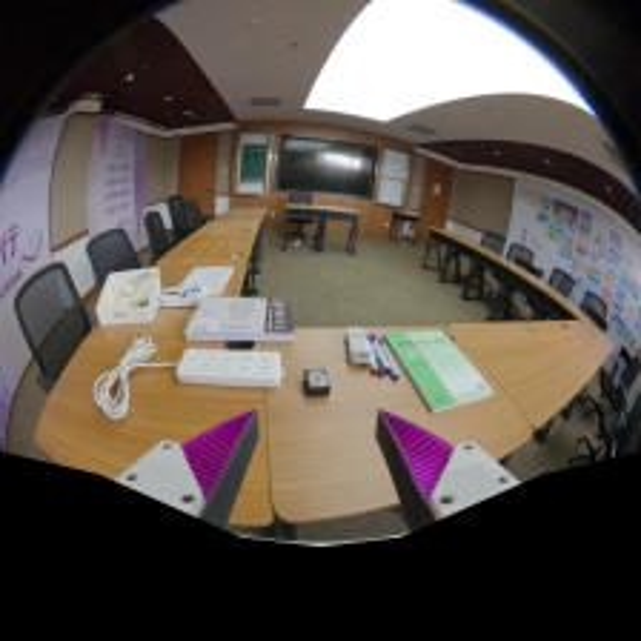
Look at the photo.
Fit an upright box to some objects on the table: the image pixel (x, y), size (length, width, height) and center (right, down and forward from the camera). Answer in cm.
- small black box: [316, 382], [5.1, 5.0, 2.5], [-0.8, 12.6, 49.0] cm

